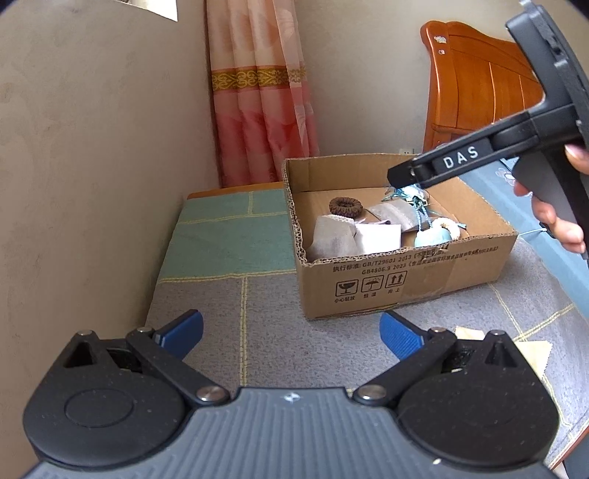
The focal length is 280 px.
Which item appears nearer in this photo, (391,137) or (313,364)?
(313,364)

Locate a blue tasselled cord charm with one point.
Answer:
(416, 197)

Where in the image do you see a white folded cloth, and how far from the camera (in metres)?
(379,238), 0.307 metres

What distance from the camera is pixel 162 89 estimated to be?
14.25 inches

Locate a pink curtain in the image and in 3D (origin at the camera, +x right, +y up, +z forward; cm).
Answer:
(258, 111), at (-9.8, 40.3, 73.8)

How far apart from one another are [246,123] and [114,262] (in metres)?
0.639

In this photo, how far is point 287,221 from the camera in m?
0.392

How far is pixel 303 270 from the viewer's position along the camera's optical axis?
21.5 cm

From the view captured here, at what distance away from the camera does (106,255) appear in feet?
0.741

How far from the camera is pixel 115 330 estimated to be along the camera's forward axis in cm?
22.0

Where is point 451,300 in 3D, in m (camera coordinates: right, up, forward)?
(0.177, -0.059, 0.263)

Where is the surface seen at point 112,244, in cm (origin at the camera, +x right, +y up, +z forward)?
(-18.3, 0.4, 23.8)

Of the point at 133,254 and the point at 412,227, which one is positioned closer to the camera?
the point at 133,254

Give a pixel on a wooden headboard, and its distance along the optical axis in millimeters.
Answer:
(479, 85), 887 millimeters

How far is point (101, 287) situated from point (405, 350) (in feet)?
0.819

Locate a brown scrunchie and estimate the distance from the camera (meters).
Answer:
[346, 206], 0.380 meters

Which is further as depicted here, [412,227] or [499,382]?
[412,227]

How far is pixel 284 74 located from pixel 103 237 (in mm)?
710

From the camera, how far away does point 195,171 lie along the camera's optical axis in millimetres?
565

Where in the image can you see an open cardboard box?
[405,273]

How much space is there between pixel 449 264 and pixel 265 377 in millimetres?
200

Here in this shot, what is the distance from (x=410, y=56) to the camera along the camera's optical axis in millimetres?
959

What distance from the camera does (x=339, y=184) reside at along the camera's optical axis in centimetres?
43.7
